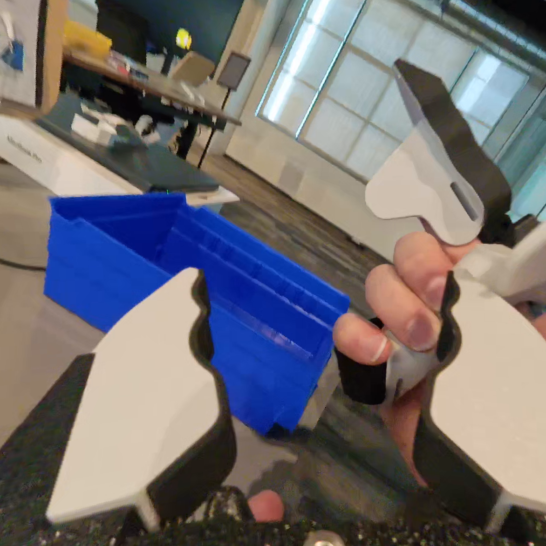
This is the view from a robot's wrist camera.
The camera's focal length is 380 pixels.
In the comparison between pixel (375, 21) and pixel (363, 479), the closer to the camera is pixel (363, 479).
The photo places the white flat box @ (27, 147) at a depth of 62 centimeters.
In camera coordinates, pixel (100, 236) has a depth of 36 centimeters.
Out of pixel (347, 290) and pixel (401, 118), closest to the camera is pixel (347, 290).
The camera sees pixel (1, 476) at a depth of 7 centimeters.
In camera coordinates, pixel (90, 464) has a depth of 7 centimeters.
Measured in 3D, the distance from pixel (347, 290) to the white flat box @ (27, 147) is 299 centimeters.
